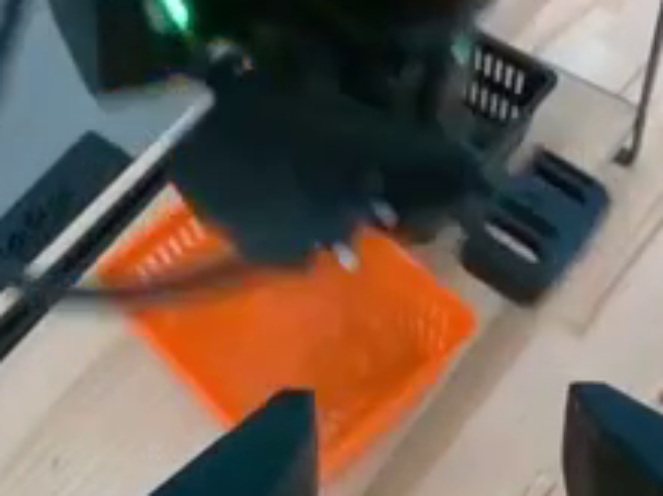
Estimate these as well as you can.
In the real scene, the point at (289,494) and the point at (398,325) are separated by 43.5 cm, point to point.
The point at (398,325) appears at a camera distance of 51.5 cm.
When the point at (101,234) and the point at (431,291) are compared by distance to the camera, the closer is the point at (431,291).
